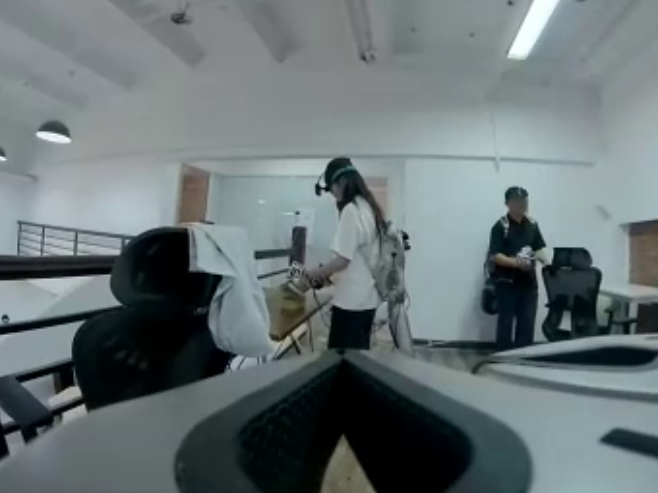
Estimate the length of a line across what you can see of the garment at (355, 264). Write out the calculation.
Real size ≈ 59.5 cm
Endpoints: (353, 202), (357, 310)
Apparent size = √((357 − 353)² + (310 − 202)²) = 108 px
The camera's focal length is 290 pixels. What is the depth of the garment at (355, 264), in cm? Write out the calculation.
Depth = focal length × real size / apparent size = 290 × 59.5 / 108 = 159.8 cm
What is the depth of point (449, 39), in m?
2.991
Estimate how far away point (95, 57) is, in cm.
338.1
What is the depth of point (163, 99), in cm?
416.1
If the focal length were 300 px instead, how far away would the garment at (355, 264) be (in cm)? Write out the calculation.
Depth = focal length × real size / apparent size = 300 × 59.5 / 108 = 165.3 cm
